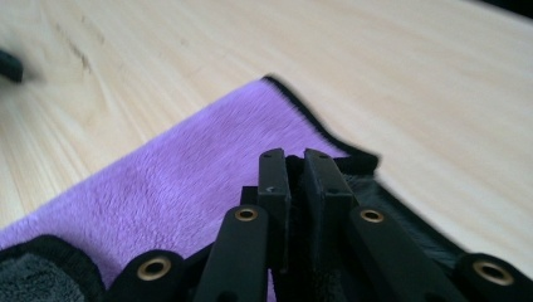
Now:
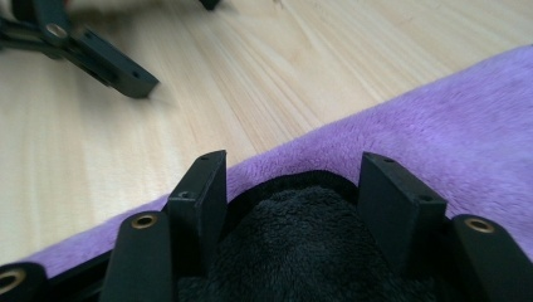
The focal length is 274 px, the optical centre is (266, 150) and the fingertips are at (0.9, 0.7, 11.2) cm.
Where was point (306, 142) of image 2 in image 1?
[47, 206]
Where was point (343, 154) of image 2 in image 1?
[72, 212]
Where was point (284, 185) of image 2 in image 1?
[7, 256]
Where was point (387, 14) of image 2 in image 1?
[181, 67]
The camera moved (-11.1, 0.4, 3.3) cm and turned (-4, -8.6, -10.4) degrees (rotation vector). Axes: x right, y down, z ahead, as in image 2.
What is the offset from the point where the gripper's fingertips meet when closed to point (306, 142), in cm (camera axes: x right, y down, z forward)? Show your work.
Match in image 1: (47, 206)
Lens distortion: small
With the camera's turn undone = (47, 206) rotated by (4, 8.6, 10.4) degrees = (105, 149)
Parallax in x = 105 - 306 = -201 px
Pixels from centre = 105 - 266 = -161 px
Depth = (focal length * move right - pixels from centre * move ahead) / parallax = (274 * (-11.1) - (-161) * 3.3) / (-201) = (-3041.4 - (-531.3)) / (-201) = -2510.1 / (-201) = 12.5 cm
Right of the camera = (x - centre x) * depth / focal length = (306 - 266) * 12.5 / 274 = 1.8 cm
Down from the camera = (y - centre y) * depth / focal length = (142 - 150) * 12.5 / 274 = -0.4 cm
From the fingertips = (right, down, depth) - fingertips = (1.8, -0.4, 12.5) - (0.9, 0.7, 11.2) = (0.9, -1.1, 1.3) cm
Between the fingers? no
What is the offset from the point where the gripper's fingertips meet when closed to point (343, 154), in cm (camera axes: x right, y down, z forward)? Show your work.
Match in image 1: (72, 212)
Lens distortion: small
With the camera's turn undone = (72, 212) rotated by (4, 8.6, 10.4) degrees = (124, 159)
Parallax in x = 124 - 343 = -219 px
Pixels from centre = 124 - 266 = -142 px
Depth = (focal length * move right - pixels from centre * move ahead) / parallax = (274 * (-11.1) - (-142) * 3.3) / (-219) = (-3041.4 - (-468.6)) / (-219) = -2572.8 / (-219) = 11.7 cm
Right of the camera = (x - centre x) * depth / focal length = (343 - 266) * 11.7 / 274 = 3.3 cm
Down from the camera = (y - centre y) * depth / focal length = (154 - 150) * 11.7 / 274 = 0.2 cm
From the fingertips = (right, down, depth) - fingertips = (3.3, 0.2, 11.7) - (0.9, 0.7, 11.2) = (2.4, -0.5, 0.5) cm
Between the fingers? maybe
